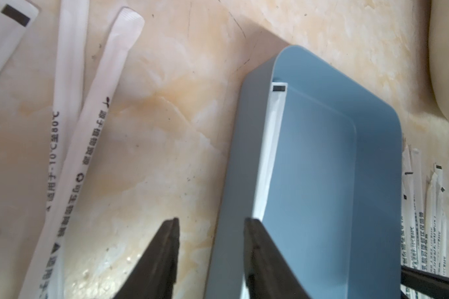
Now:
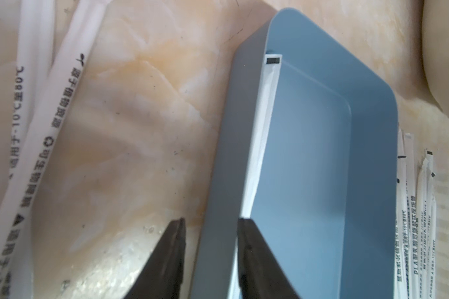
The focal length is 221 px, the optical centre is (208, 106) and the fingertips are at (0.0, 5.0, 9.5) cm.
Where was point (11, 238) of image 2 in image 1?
[50, 264]
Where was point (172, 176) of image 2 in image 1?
[185, 201]
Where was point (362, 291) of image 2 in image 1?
out of view
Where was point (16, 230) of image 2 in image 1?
[53, 257]
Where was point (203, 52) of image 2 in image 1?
[212, 84]
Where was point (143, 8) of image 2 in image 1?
[159, 48]
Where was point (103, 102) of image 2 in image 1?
[125, 137]
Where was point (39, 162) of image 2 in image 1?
[72, 196]
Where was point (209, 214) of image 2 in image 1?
[219, 235]
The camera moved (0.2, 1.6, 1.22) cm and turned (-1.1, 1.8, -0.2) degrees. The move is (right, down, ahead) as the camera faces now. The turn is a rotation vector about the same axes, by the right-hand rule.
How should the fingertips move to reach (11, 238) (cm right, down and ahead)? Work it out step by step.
Match in image 1: (50, 264)
Lens distortion: small
Without the rotation = (50, 264) rotated by (1.1, -1.8, 0.2) degrees = (41, 261)
Disparity in x = 41 − 11 = 30 px
Pixels from centre = 41 − 208 = -167 px
Depth = (focal length × move right − pixels from centre × move ahead) ÷ disparity = (221 × 0.2 − (-167) × 1.22) ÷ 30 = (44.2 − (-203.74)) ÷ 30 = 247.94 ÷ 30 = 8.3 cm
Right of the camera ≈ -7.4 cm
Down from the camera ≈ 4.7 cm
From the fingertips = (right, down, depth) − fingertips = (-7.4, 4.7, 8.3) − (0.0, 5.0, 9.5) = (-7.4, -0.3, -1.2) cm
Is that point where the fingertips would close? no
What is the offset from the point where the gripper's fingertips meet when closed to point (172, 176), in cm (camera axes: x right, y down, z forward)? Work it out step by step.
Match in image 1: (185, 201)
Lens distortion: small
Without the rotation = (185, 201) rotated by (1.1, -1.8, 0.2) degrees = (178, 196)
Disparity in y = 196 − 176 = 20 px
Pixels from centre = 196 − 106 = 90 px
Depth = (focal length × move down − pixels from centre × move ahead) ÷ disparity = (221 × 1.6 − 90 × 1.22) ÷ 20 = (353.6 − 109.8) ÷ 20 = 243.8 ÷ 20 = 12.2 cm
Right of the camera ≈ -2.0 cm
Down from the camera ≈ 3.6 cm
From the fingertips = (right, down, depth) − fingertips = (-2.0, 3.6, 12.2) − (0.0, 5.0, 9.5) = (-2.0, -1.4, 2.7) cm
Is that point where the fingertips would close? no
